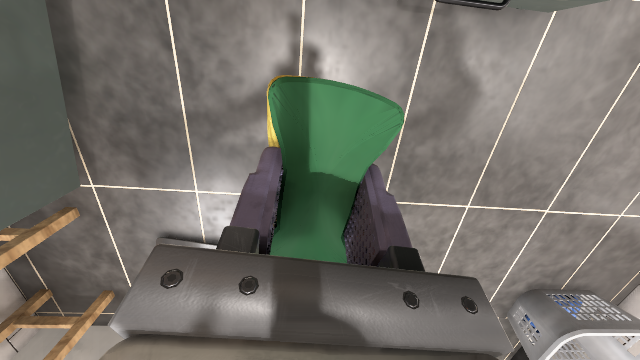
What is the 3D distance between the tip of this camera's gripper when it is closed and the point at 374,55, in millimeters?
567

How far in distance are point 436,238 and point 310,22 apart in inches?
31.68

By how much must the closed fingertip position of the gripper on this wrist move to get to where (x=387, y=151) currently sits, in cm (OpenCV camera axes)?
(20.4, -8.6, 57.1)

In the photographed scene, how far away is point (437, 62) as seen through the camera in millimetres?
600

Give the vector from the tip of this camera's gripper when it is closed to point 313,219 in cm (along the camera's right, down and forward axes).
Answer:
(-0.2, 2.0, -0.4)

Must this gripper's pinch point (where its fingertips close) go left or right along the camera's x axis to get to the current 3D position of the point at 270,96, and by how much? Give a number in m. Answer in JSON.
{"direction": "left", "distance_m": 0.018}

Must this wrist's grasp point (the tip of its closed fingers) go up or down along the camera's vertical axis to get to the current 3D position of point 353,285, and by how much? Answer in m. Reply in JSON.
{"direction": "down", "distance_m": 0.028}

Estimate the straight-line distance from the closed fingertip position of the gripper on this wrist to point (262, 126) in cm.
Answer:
56.2

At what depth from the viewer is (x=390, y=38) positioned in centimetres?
57.0

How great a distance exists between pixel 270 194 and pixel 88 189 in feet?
3.009

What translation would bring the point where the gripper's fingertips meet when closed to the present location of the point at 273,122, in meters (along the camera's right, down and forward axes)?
(-0.018, -0.025, -0.032)

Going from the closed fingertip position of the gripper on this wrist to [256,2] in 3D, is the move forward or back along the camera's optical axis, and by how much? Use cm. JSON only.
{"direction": "forward", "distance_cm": 39.4}

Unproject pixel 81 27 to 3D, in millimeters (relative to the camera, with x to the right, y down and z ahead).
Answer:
(-538, -344, 529)

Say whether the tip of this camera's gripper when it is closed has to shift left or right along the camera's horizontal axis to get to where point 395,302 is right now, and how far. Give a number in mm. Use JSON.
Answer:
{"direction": "right", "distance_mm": 22}

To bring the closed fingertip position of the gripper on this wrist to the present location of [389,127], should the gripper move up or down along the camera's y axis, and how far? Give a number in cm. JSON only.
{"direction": "up", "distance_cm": 2.4}

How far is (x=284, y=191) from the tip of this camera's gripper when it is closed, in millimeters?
25

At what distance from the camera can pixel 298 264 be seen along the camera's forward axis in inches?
2.55

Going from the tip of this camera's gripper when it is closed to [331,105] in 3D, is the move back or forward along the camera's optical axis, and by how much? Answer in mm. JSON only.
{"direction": "back", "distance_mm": 31}

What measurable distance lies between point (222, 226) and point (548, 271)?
1318 mm

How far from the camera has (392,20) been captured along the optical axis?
0.554 metres
